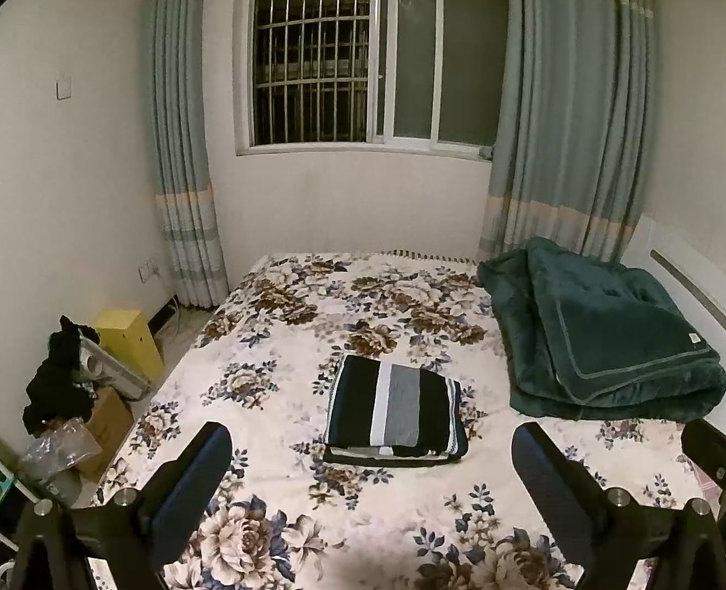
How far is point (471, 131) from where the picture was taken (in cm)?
157.5

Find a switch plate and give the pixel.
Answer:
[64,88]

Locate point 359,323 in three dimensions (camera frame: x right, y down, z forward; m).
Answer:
(-0.010, 0.095, 1.156)

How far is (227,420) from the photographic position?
78.2 centimetres

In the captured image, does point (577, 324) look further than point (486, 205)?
No

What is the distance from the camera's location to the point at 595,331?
0.78 metres

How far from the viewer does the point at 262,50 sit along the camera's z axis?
62.52 inches

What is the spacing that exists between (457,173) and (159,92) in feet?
5.39

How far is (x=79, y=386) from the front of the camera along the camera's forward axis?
102.3 centimetres

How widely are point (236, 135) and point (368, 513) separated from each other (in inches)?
73.28

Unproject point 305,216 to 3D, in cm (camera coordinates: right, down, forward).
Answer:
(-31.0, -43.0, 181.1)

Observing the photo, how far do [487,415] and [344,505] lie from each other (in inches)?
17.63

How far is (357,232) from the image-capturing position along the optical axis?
1.81 m

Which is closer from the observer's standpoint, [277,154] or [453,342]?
[453,342]

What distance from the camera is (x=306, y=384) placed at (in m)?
0.91

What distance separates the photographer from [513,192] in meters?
1.50

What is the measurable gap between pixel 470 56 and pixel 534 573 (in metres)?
2.02

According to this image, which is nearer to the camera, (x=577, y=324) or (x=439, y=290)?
(x=577, y=324)
